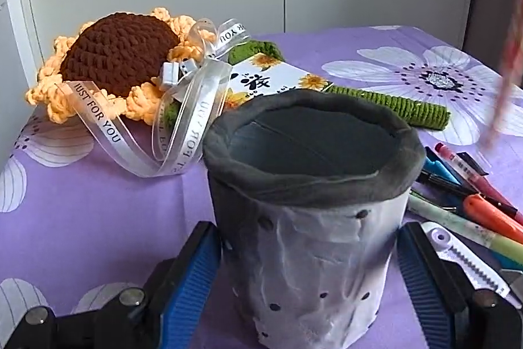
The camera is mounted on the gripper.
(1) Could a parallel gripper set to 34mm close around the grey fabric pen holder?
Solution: No
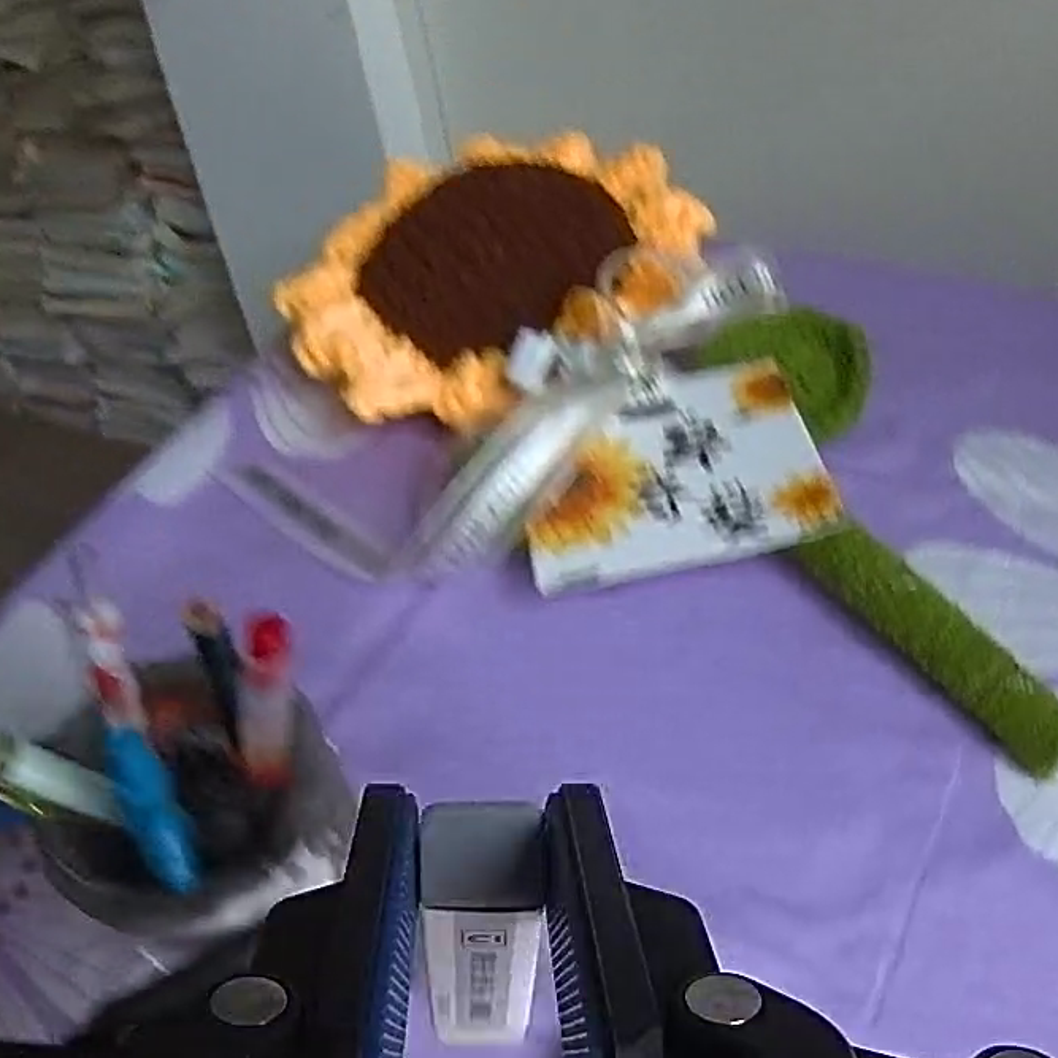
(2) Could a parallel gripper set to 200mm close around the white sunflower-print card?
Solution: Yes
